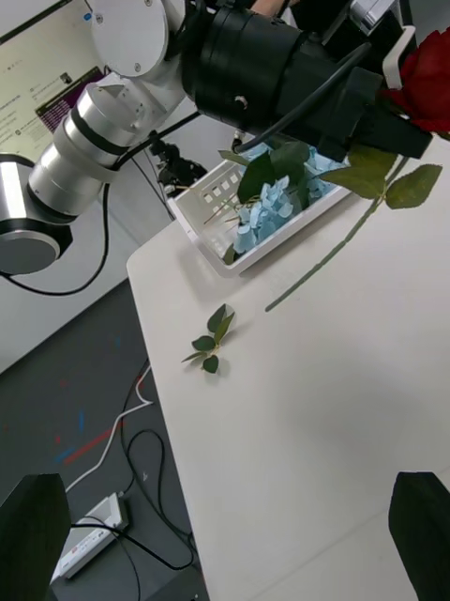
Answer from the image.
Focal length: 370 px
what is distance of the basket at column 211, row 202 to the camera
A) 1.75 m B) 3.43 m C) 0.46 m D) 0.89 m
Answer:
D
Say the depth of the pale blue clusters at column 276, row 208.
A) 0.70 m B) 1.23 m
Answer:
A
Okay, the surface at column 149, row 341 versus the surface at column 106, row 455: which one's closer to the camera?
A) the surface at column 149, row 341 B) the surface at column 106, row 455
Answer:
A
Tell me how far into the scene the surface at column 101, row 211 sits, measured from the camera.
A) 1.36 m B) 2.39 m
Answer:
B
Judging by depth only, is the surface at column 362, row 317 nearer to the viewer than the surface at column 397, row 396?
A) Yes B) No
Answer:
B
distance camera the surface at column 400, row 197
A) 0.61 m B) 0.43 m C) 0.30 m D) 0.86 m
Answer:
C
Tell me the distance from the viewpoint to the surface at column 287, row 90.
A) 0.29 m B) 0.11 m C) 0.18 m D) 0.07 m
Answer:
A
